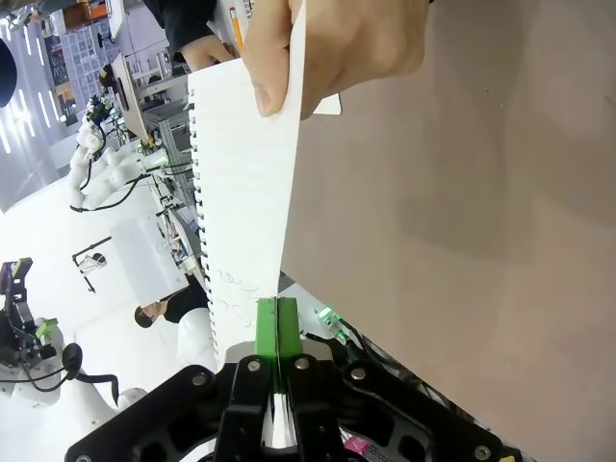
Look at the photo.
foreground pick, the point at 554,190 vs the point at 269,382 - the point at 269,382
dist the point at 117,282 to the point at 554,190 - 2.88 m
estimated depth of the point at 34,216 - 2.33 m
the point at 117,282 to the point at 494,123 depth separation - 2.29 m
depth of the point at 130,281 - 2.23 m
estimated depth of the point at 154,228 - 2.35 m
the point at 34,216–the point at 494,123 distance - 3.25 m
